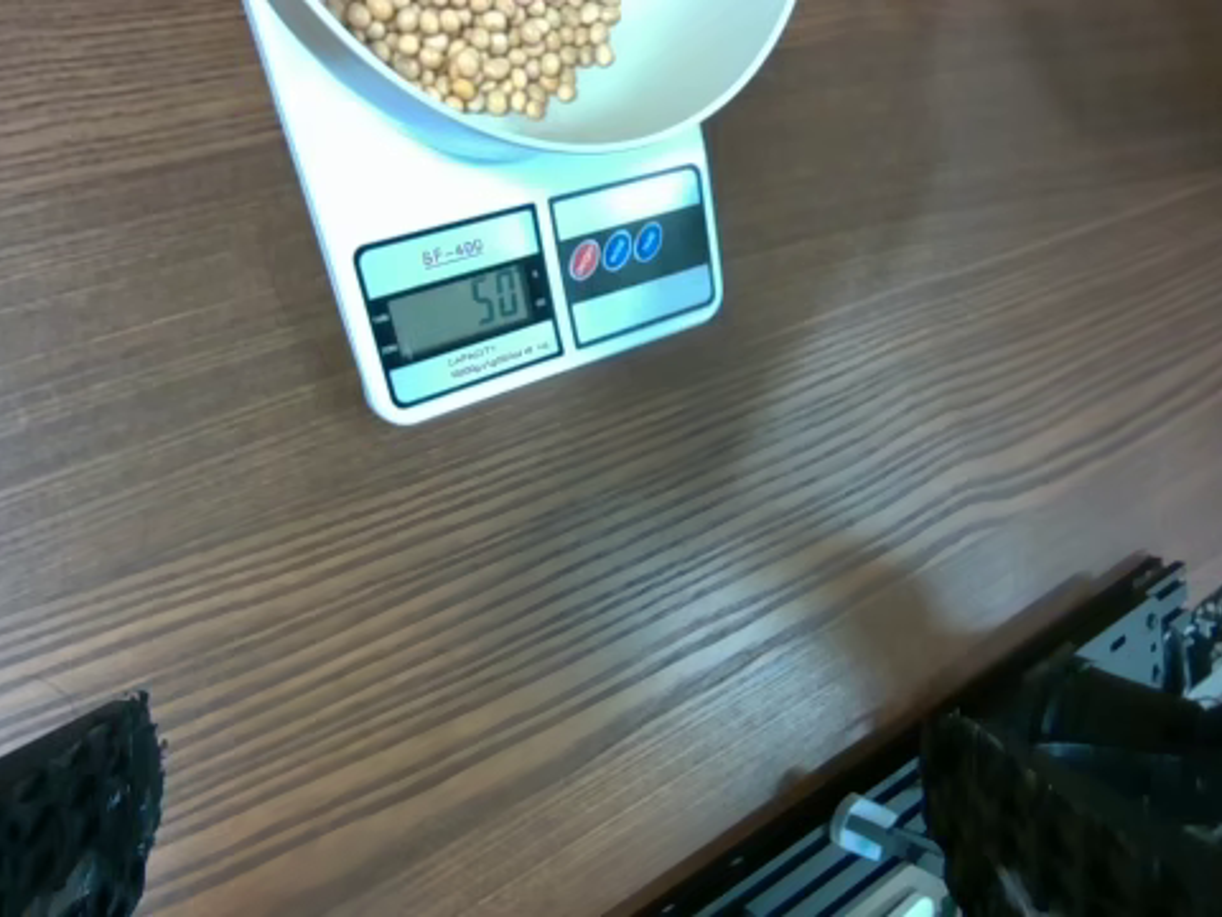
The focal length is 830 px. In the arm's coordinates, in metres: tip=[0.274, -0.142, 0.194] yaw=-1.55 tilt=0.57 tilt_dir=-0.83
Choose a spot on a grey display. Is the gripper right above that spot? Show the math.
Grey display: at (462, 309)
Where the gripper would land: (292, 505)
Error right in the picture ≈ 0.054 m
Error up in the picture ≈ 0.068 m
Picture right, in the arm's axes = (cos(yaw), sin(yaw)) = (cos(-1.55), sin(-1.55)) = (0.021, -1.000)
Picture up, in the arm's axes = (-sin(yaw), cos(yaw)) = (1.000, 0.021)
Move = error right * picture right + error up * picture up = 0.054 * (0.021, -1.000) + 0.068 * (1.000, 0.021) = (0.069, -0.053) m
Goal = tip + move = (0.274, -0.142) + (0.069, -0.053) = (0.343, -0.195) m
Length of the move = sqrt(0.069^2 + (-0.053)^2) = 0.087 m
Lined up (within 0.02 m)? 0.087 >= 0.02, so no
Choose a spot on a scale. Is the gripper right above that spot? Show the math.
Scale: at (523, 266)
Where the gripper would land: (292, 505)
Error right in the picture ≈ 0.077 m
Error up in the picture ≈ 0.083 m
Picture right, in the arm's axes = (cos(yaw), sin(yaw)) = (cos(-1.55), sin(-1.55)) = (0.021, -1.000)
Picture up, in the arm's axes = (-sin(yaw), cos(yaw)) = (1.000, 0.021)
Move = error right * picture right + error up * picture up = 0.077 * (0.021, -1.000) + 0.083 * (1.000, 0.021) = (0.085, -0.075) m
Goal = tip + move = (0.274, -0.142) + (0.085, -0.075) = (0.359, -0.217) m
Length of the move = sqrt(0.085^2 + (-0.075)^2) = 0.113 m
Lined up (within 0.02 m)? 0.113 >= 0.02, so no
